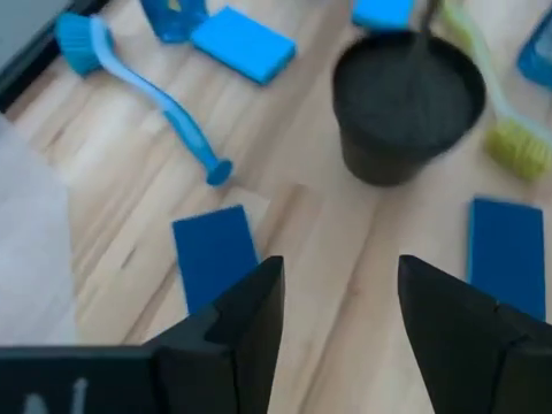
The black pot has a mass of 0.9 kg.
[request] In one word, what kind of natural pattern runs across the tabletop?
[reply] Woodgrain
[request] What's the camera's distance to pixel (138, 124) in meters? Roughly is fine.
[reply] 0.39 m
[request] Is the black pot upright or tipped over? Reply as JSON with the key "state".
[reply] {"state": "upright"}
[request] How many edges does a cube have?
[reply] A cube has 12 edges.
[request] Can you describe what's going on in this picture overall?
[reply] Two dark gripper fingers reach over a light brown surface with several items spread across it. There is a black pot, a blue brush, a yellow-green brush and several blue rectangular items. Part of a pale, whitish area shows at the left edge.
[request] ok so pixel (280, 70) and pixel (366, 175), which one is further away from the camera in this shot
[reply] pixel (280, 70)
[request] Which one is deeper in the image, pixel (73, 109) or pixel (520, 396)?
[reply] pixel (73, 109)
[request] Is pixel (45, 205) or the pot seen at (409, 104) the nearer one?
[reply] the pot seen at (409, 104)
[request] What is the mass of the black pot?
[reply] 0.9 kg
